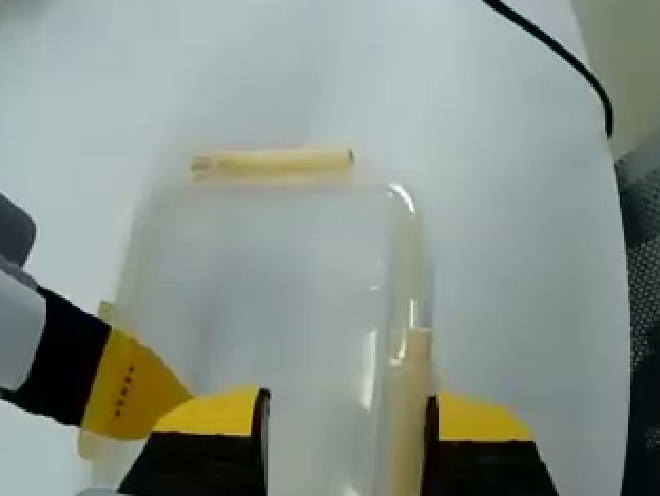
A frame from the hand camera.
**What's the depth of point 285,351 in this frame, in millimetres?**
208

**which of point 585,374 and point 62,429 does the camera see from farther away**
point 62,429

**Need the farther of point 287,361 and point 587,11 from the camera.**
point 587,11

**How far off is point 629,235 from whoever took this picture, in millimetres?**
209

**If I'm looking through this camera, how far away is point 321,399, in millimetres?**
197

